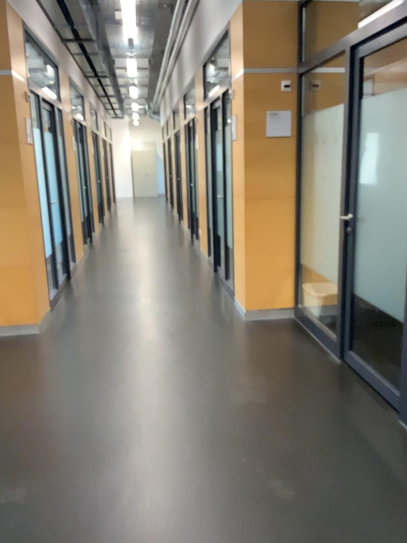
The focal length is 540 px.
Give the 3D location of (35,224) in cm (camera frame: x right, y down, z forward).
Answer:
(-143, -40, 468)

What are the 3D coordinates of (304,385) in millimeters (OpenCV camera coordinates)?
(646, 729, 3427)

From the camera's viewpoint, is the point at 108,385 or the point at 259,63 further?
the point at 259,63

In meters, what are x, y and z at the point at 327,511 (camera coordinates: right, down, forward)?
(0.50, 0.98, 2.17)

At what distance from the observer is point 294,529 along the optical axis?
2.07 metres

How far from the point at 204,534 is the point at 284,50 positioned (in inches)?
147

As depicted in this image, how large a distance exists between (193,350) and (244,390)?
2.73 ft

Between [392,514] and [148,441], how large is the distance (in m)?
1.22

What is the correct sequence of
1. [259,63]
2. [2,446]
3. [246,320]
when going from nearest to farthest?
[2,446] < [259,63] < [246,320]

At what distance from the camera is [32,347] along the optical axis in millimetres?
4306

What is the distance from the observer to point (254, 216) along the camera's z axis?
4.68 meters

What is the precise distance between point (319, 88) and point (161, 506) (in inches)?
129

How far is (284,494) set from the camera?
90.3 inches

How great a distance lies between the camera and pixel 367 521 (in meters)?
2.10

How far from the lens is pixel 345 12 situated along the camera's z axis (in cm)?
393

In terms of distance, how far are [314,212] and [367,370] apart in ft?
5.55

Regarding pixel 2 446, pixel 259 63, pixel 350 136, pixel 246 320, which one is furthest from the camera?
pixel 246 320

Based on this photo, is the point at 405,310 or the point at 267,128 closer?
the point at 405,310

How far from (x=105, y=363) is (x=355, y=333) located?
73.6 inches

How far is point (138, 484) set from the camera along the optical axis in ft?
7.87

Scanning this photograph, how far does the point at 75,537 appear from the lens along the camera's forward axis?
2.06m

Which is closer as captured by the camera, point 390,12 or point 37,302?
point 390,12

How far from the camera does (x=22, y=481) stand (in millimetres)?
2453
